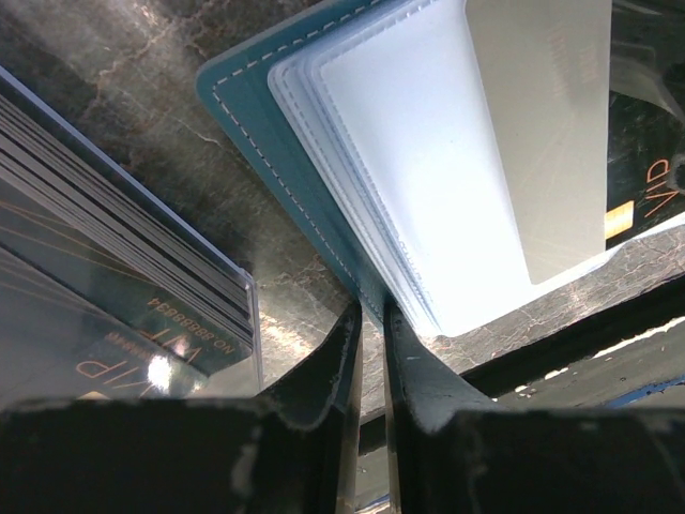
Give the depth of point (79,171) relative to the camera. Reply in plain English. Approximately 90mm.
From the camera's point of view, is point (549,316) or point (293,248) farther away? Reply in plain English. Farther: point (549,316)
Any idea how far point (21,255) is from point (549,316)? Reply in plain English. ~161mm
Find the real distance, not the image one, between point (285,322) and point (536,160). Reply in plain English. 88mm or so.
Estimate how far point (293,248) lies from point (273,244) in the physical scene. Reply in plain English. My estimate is 6mm.
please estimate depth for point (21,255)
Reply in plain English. Close to 84mm.
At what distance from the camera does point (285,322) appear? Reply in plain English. Roughly 149mm from the viewpoint.
